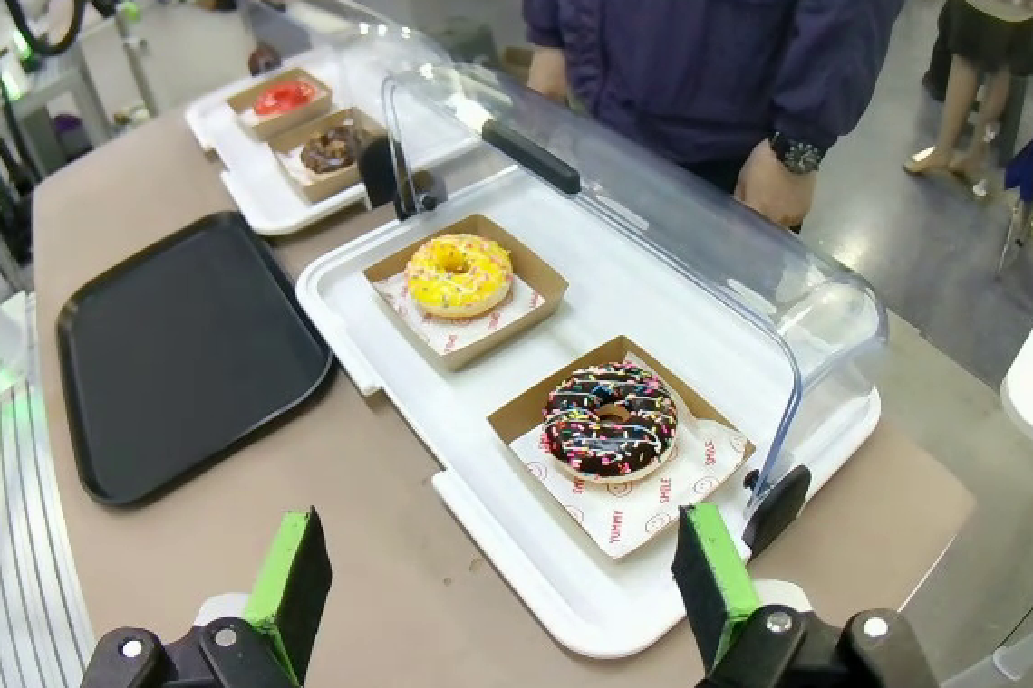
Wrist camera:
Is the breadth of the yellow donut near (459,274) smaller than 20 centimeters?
Yes.
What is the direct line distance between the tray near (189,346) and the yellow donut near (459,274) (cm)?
27.4 centimeters.
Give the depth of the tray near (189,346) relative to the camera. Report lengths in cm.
56.8 centimeters.
